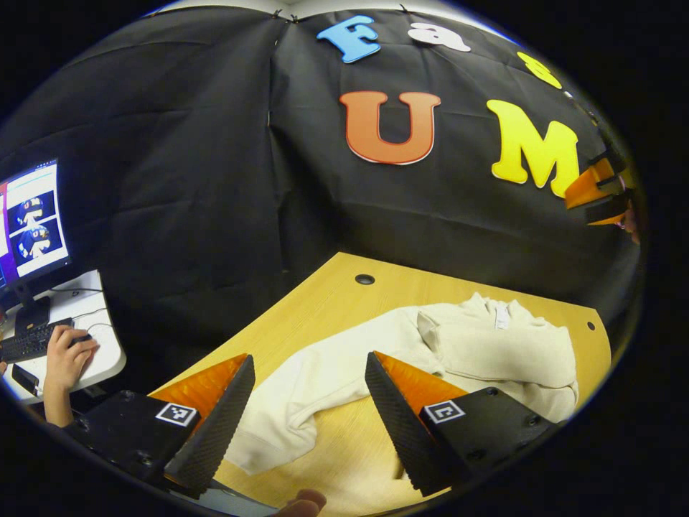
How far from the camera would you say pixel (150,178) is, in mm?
It's 467 mm away.
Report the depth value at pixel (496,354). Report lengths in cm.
32.7 cm from the camera.
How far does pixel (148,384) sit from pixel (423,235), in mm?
Best guess: 1299 mm.
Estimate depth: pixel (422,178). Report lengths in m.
About 0.594 m from the camera.
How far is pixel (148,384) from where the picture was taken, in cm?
57.6 cm or so.
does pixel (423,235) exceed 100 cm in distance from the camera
no
